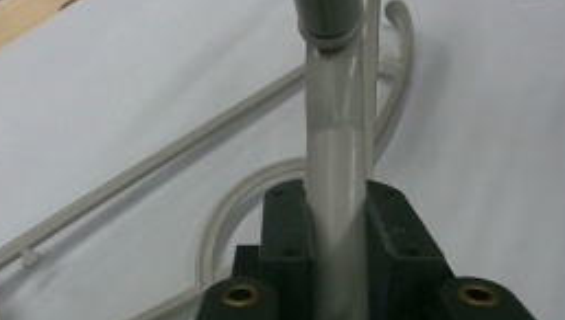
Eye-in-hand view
> Is the spot at pixel (336, 29) or the spot at pixel (482, 136) the nearer one? Reply in plain English.
The closer one is the spot at pixel (336, 29).
> Is the spot at pixel (119, 294) or the spot at pixel (327, 189) the nearer one? Reply in plain English.
The closer one is the spot at pixel (327, 189).
> Is the spot at pixel (563, 71) or the spot at pixel (49, 235) the nearer one? Reply in plain English.
The closer one is the spot at pixel (49, 235).
> How much distance separates the camera from the spot at pixel (18, 16)? Reply in plain English.
The spot at pixel (18, 16) sits about 45.1 cm away.
